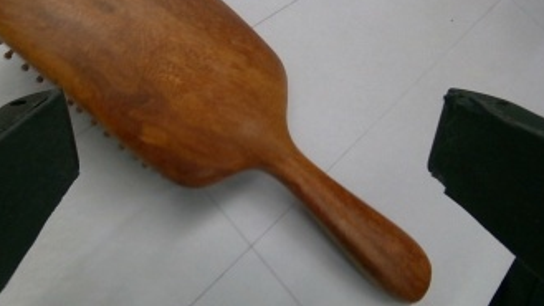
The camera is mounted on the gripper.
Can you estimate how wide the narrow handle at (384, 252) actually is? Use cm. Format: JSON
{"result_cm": 2.2}
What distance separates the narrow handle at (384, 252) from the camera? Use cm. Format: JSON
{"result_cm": 16.6}
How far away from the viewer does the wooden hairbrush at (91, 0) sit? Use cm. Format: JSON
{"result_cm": 13.7}
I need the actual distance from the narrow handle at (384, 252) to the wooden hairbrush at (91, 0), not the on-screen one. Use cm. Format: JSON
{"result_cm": 16.6}
